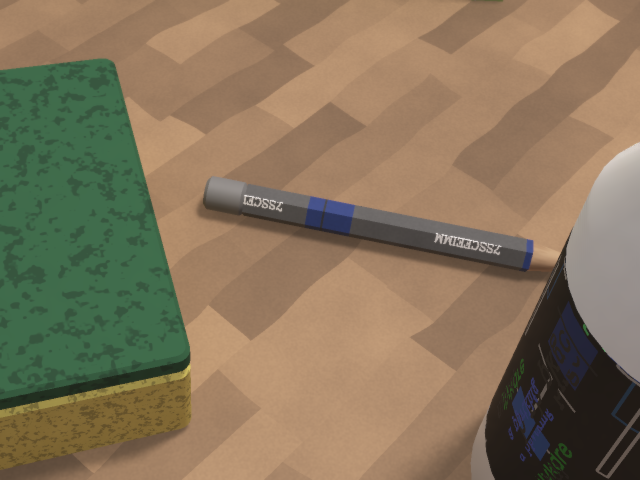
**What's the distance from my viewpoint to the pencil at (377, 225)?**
Roughly 25.8 centimetres from the viewpoint.

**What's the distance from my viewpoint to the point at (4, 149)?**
Roughly 23.0 centimetres from the viewpoint.

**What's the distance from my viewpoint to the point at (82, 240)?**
Roughly 21.4 centimetres from the viewpoint.

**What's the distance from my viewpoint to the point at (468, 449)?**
Roughly 22.4 centimetres from the viewpoint.

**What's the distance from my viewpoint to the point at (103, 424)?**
Roughly 20.6 centimetres from the viewpoint.

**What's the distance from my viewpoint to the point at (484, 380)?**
Roughly 23.8 centimetres from the viewpoint.

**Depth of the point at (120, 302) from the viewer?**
It's about 20.3 centimetres away.

